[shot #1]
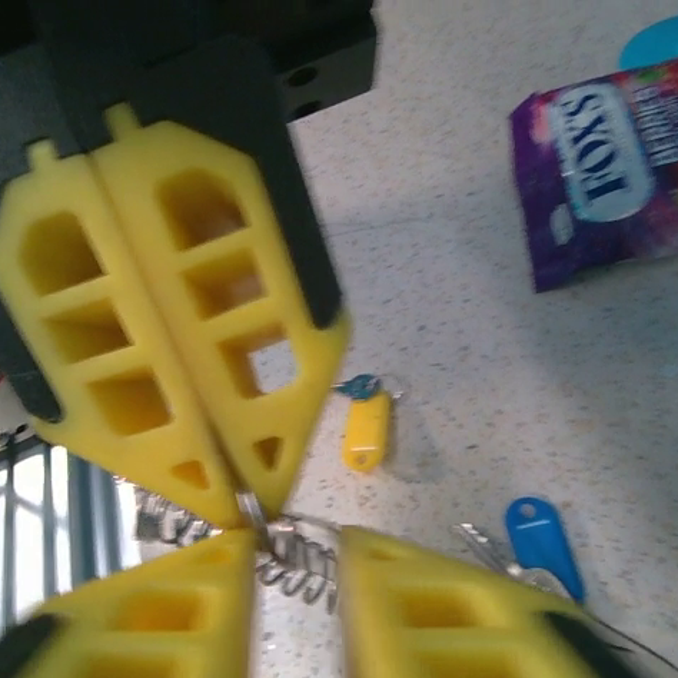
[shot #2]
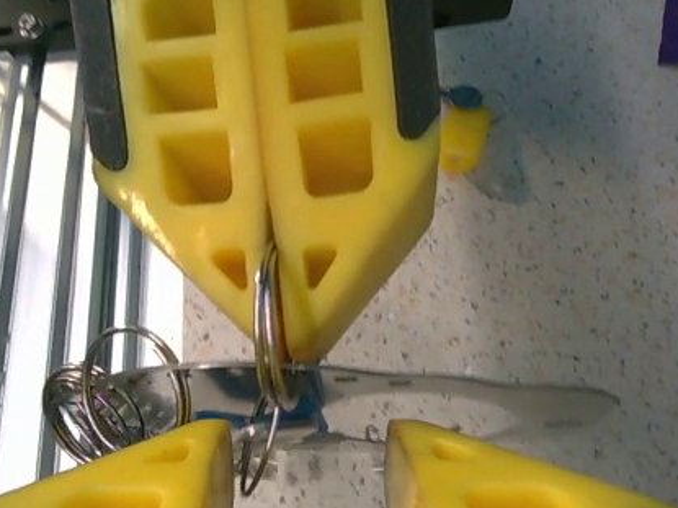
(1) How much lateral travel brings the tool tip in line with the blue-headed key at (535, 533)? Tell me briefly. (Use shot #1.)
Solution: For the blue-headed key at (535, 533): 10.4 cm to the right.
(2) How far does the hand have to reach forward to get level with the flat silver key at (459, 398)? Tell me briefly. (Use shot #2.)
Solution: Around 14.6 cm forward.
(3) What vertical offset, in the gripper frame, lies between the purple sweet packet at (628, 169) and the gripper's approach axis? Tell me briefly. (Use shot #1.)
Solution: 2.9 cm up relative to the gripper axis.
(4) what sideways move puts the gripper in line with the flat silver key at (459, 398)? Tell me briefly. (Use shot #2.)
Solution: 6.7 cm to the right.
